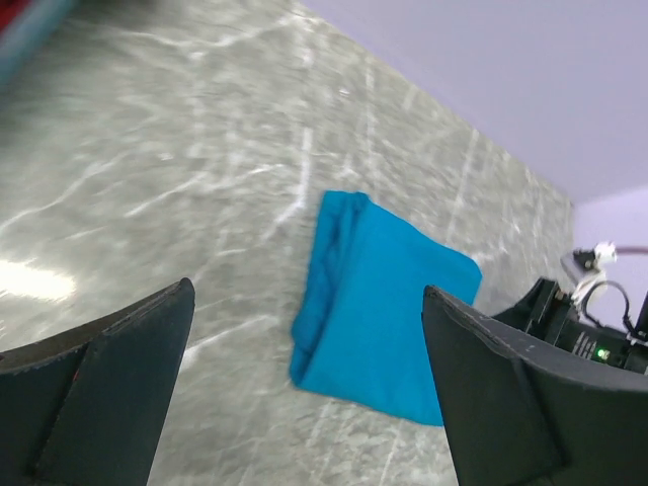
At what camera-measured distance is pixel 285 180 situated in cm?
43.3

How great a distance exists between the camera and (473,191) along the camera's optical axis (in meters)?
0.632

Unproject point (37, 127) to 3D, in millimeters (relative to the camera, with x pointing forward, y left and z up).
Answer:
(309, 225, 94)

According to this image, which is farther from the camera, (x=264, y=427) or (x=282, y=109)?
(x=282, y=109)

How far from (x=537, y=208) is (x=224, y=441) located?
67.8cm

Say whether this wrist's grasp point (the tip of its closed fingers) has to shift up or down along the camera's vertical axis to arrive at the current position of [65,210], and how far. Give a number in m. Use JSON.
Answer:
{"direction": "up", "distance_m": 0.046}

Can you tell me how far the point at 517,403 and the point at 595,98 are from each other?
67.2cm

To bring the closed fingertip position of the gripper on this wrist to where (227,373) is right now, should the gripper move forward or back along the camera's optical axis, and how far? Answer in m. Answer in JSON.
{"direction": "forward", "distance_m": 0.207}

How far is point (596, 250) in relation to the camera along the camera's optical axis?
422 mm

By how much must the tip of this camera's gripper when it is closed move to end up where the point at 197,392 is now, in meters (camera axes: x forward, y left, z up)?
(0.189, 0.101, -0.108)

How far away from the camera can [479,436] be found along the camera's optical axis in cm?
9.5

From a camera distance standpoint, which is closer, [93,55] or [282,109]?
[93,55]

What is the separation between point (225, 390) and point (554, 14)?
0.560 m

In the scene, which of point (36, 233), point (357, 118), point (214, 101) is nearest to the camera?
point (36, 233)

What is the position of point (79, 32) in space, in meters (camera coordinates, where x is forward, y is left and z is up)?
(0.341, 0.212, 0.185)

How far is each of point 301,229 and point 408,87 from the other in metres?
0.310

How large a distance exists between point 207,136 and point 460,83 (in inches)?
15.85

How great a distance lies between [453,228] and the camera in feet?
1.917

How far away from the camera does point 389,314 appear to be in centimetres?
45.2

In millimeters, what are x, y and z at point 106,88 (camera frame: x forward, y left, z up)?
(345, 190, 138)

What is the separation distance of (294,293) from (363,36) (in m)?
0.368

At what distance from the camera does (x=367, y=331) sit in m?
0.423

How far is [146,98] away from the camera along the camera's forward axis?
1.191ft

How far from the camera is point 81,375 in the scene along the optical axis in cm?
8.1

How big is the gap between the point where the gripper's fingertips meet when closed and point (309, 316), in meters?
0.249

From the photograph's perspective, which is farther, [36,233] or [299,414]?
[299,414]

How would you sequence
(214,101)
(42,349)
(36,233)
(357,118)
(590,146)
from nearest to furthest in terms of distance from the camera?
(42,349) < (36,233) < (214,101) < (357,118) < (590,146)
